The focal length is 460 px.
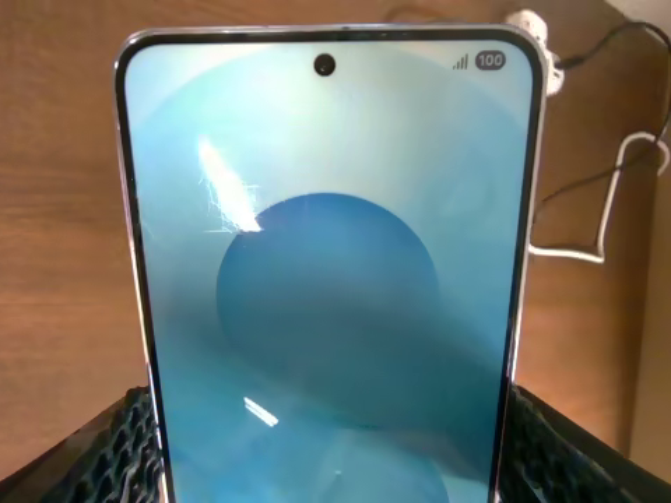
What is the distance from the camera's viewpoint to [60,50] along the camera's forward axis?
320 mm

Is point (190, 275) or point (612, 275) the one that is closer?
point (190, 275)

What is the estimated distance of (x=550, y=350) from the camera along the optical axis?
687 mm

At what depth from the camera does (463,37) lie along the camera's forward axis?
7.3cm

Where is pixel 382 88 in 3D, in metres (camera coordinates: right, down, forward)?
(0.008, -0.027, 0.076)

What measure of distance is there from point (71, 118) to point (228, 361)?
0.316 m

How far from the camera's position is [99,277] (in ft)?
1.126

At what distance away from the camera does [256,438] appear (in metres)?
0.093

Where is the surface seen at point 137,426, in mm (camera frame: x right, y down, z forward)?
(-38, 33, 85)

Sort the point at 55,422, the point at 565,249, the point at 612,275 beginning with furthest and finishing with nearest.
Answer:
the point at 612,275 → the point at 565,249 → the point at 55,422

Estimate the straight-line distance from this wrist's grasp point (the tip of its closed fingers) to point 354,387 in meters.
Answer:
0.010

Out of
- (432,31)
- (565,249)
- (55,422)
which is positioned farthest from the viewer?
(565,249)

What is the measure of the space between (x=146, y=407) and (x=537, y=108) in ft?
0.297

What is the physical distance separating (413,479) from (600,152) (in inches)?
31.15

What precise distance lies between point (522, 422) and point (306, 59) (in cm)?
7.8

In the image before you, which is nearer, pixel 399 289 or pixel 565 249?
pixel 399 289

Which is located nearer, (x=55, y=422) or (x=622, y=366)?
(x=55, y=422)

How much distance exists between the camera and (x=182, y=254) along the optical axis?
0.083 m

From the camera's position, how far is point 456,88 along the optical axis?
0.075 meters

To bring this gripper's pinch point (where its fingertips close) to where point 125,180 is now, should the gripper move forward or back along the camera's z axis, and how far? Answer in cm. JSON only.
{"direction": "back", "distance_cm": 1.7}

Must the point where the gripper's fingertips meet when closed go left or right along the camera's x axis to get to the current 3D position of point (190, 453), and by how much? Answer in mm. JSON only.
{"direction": "left", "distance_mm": 29}

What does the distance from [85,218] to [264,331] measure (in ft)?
1.001

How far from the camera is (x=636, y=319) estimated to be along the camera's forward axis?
843 millimetres

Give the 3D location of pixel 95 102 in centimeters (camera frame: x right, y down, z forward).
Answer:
(-17.8, -11.1, 33.5)

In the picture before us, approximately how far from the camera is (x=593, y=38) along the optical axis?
0.705m

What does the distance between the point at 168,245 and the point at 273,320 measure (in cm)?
2.4

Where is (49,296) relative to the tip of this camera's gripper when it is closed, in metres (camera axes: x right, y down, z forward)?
(-0.206, -0.001, 0.230)
